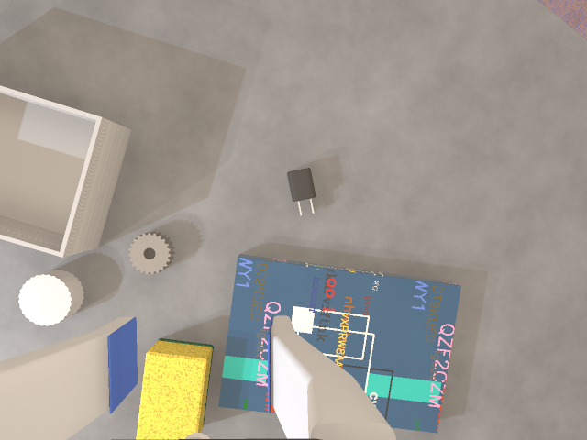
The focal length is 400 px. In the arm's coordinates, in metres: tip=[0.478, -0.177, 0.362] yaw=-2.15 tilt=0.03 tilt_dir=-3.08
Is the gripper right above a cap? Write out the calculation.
Cap: at (50, 297)
Spot straight below the gripper: (258, 247)
Gap right in the image ≈ -0.205 m
Gap up in the image ≈ -0.045 m
Image right, in the arm's axes = (cos(yaw), sin(yaw)) = (cos(-2.15), sin(-2.15)) = (-0.547, -0.837)
Image up, in the arm's axes = (-sin(yaw), cos(yaw)) = (0.837, -0.547)
Move = gap right * image right + gap up * image up = -0.205 * (-0.547, -0.837) + (-0.045) * (0.837, -0.547) = (0.074, 0.196) m
New position = tip + move = (0.478, -0.177) + (0.074, 0.196) = (0.552, 0.019) m
Length of the move = sqrt(0.074^2 + 0.196^2) = 0.210 m
Lined up (within 0.02 m)? 0.210 >= 0.02, so no
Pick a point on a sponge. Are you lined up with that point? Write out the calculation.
Sponge: at (174, 390)
Spot straight below the gripper: (258, 247)
Gap right in the image ≈ -0.081 m
Gap up in the image ≈ -0.134 m
Image right, in the arm's axes = (cos(yaw), sin(yaw)) = (cos(-2.15), sin(-2.15)) = (-0.547, -0.837)
Image up, in the arm's axes = (-sin(yaw), cos(yaw)) = (0.837, -0.547)
Move = gap right * image right + gap up * image up = -0.081 * (-0.547, -0.837) + (-0.134) * (0.837, -0.547) = (-0.068, 0.141) m
New position = tip + move = (0.478, -0.177) + (-0.068, 0.141) = (0.410, -0.036) m
Length of the move = sqrt((-0.068)^2 + 0.141^2) = 0.157 m
Lined up (within 0.02 m)? 0.157 >= 0.02, so no
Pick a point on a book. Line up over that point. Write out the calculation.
Book: at (349, 328)
Spot straight below the gripper: (258, 247)
Gap right in the image ≈ 0.095 m
Gap up in the image ≈ -0.083 m
Image right, in the arm's axes = (cos(yaw), sin(yaw)) = (cos(-2.15), sin(-2.15)) = (-0.547, -0.837)
Image up, in the arm's axes = (-sin(yaw), cos(yaw)) = (0.837, -0.547)
Move = gap right * image right + gap up * image up = 0.095 * (-0.547, -0.837) + (-0.083) * (0.837, -0.547) = (-0.121, -0.034) m
New position = tip + move = (0.478, -0.177) + (-0.121, -0.034) = (0.357, -0.211) m
Length of the move = sqrt((-0.121)^2 + (-0.034)^2) = 0.126 m
Lined up already (within 0.02 m)? 0.126 >= 0.02, so no
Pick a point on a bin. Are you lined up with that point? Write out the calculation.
Bin: at (54, 172)
Spot straight below the gripper: (258, 247)
Gap right in the image ≈ -0.208 m
Gap up in the image ≈ 0.081 m
Image right, in the arm's axes = (cos(yaw), sin(yaw)) = (cos(-2.15), sin(-2.15)) = (-0.547, -0.837)
Image up, in the arm's axes = (-sin(yaw), cos(yaw)) = (0.837, -0.547)
Move = gap right * image right + gap up * image up = -0.208 * (-0.547, -0.837) + 0.081 * (0.837, -0.547) = (0.182, 0.130) m
New position = tip + move = (0.478, -0.177) + (0.182, 0.130) = (0.660, -0.047) m
Length of the move = sqrt(0.182^2 + 0.130^2) = 0.224 m
Lined up (within 0.02 m)? 0.224 >= 0.02, so no
